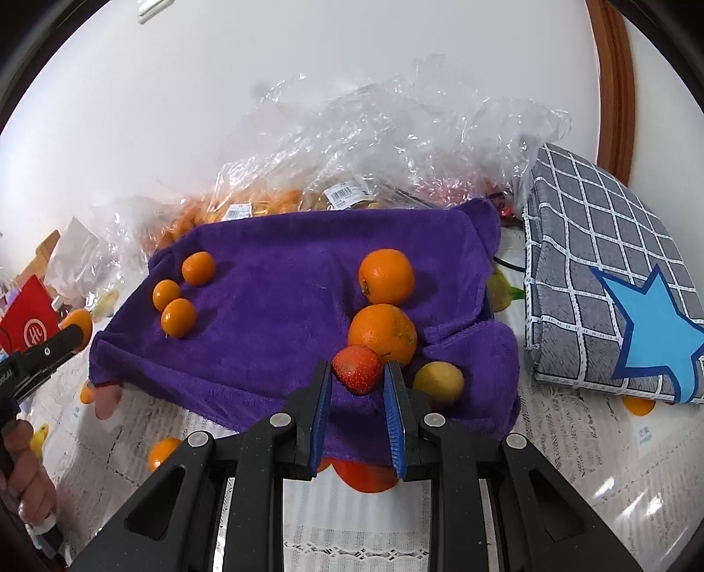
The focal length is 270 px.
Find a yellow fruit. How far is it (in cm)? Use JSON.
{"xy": [441, 380], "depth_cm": 12.9}
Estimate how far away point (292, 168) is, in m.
0.344
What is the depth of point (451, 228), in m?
0.232
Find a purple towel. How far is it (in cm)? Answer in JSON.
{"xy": [277, 308], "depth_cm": 21.7}
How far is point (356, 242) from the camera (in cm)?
26.4
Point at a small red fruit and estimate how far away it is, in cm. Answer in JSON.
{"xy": [357, 366], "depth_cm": 11.2}
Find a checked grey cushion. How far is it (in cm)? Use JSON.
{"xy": [583, 219], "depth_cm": 19.6}
